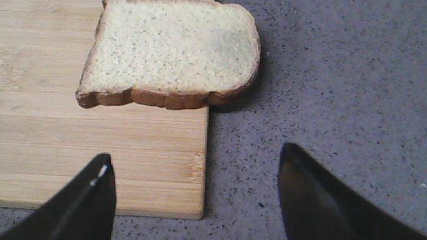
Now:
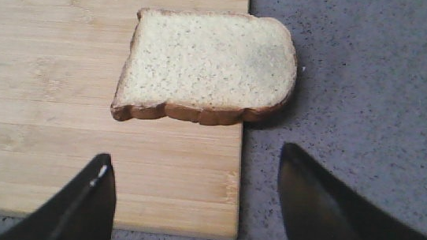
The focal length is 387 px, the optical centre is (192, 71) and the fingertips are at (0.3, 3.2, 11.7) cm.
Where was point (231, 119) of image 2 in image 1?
[196, 103]
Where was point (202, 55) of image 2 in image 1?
[168, 41]
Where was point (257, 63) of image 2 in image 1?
[222, 48]
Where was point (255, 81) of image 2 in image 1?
[220, 66]
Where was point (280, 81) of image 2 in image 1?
[244, 65]
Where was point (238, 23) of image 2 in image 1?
[203, 9]
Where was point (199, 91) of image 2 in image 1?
[165, 77]
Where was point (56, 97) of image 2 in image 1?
[19, 86]
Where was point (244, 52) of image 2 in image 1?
[209, 38]
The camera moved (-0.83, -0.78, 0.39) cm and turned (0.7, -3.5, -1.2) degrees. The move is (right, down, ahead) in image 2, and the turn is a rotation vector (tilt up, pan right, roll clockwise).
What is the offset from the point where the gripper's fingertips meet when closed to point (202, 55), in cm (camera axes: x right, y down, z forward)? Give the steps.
Same point in image 1: (168, 41)
Lens distortion: small
Corrected for the turn = (168, 41) rotated by (-0.7, 3.5, 1.2) degrees = (192, 46)
Parallax in x = 192 - 202 = -10 px
Pixels from centre = 192 - 192 = 0 px
Depth = (focal length × move right - pixels from centre × move ahead) / parallax = (387 × (-0.83) - 0 × 0.39) / (-10) = (-321.21 - 0) / (-10) = -321.21 / (-10) = 32.1 cm
Right of the camera = (x - centre x) × depth / focal length = (202 - 192) × 32.1 / 387 = 0.8 cm
Down from the camera = (y - centre y) × depth / focal length = (55 - 71) × 32.1 / 387 = -1.3 cm
From the fingertips = (right, down, depth) - fingertips = (0.8, -1.3, 32.1) - (0.3, 3.2, 11.7) = (0.5, -4.5, 20.4) cm
Between the fingers? no
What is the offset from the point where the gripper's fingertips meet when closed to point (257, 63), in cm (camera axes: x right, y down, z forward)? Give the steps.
Same point in image 1: (222, 48)
Lens distortion: small
Corrected for the turn = (222, 48) rotated by (-0.7, 3.5, 1.2) degrees = (246, 53)
Parallax in x = 246 - 257 = -11 px
Pixels from centre = 246 - 192 = 54 px
Depth = (focal length × move right - pixels from centre × move ahead) / parallax = (387 × (-0.83) - 54 × 0.39) / (-11) = (-321.21 - 21.06) / (-11) = -342.27 / (-11) = 31.1 cm
Right of the camera = (x - centre x) × depth / focal length = (257 - 192) × 31.1 / 387 = 5.2 cm
Down from the camera = (y - centre y) × depth / focal length = (63 - 71) × 31.1 / 387 = -0.6 cm
From the fingertips = (right, down, depth) - fingertips = (5.2, -0.6, 31.1) - (0.3, 3.2, 11.7) = (4.9, -3.8, 19.4) cm
Between the fingers? no
